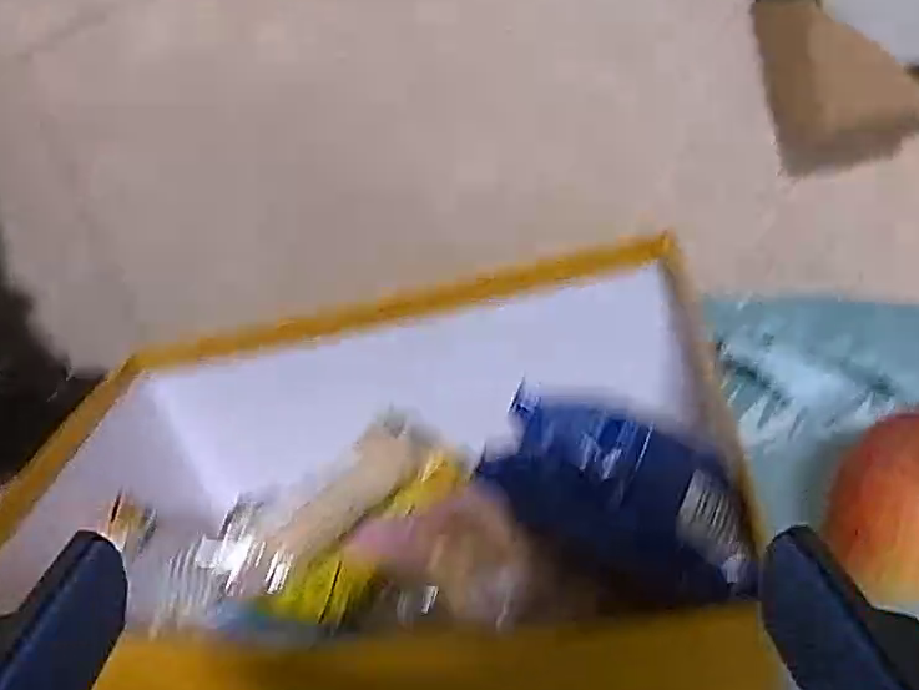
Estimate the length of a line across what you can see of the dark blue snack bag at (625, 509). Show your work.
True size ≈ 4.7 cm
Opposite edges: (593, 570), (668, 430)
Size in pixels = sqrt((668 - 593)^2 + (570 - 430)^2) = 159 px
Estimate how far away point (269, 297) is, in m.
0.519
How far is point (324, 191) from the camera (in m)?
0.479
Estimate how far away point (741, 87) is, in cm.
41.6
